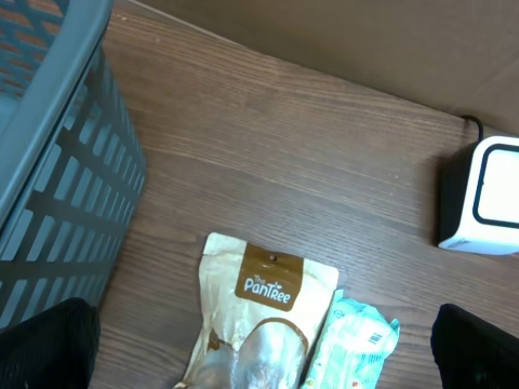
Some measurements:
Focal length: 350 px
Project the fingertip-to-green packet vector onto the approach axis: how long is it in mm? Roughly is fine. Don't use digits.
one hundred ninety-eight millimetres
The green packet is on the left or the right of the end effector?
right
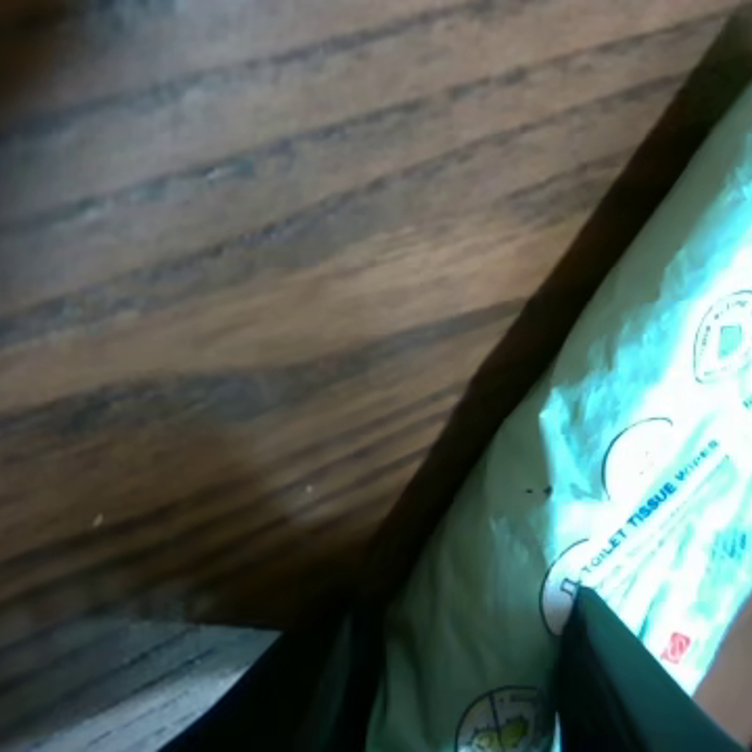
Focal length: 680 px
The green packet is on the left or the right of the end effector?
right
